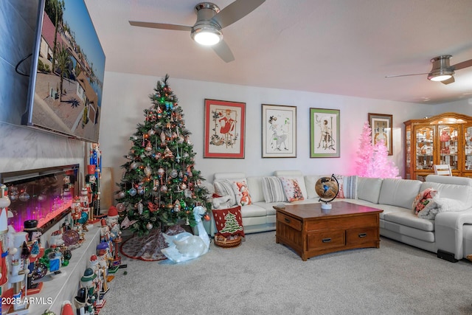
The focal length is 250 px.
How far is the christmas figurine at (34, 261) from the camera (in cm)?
126.1
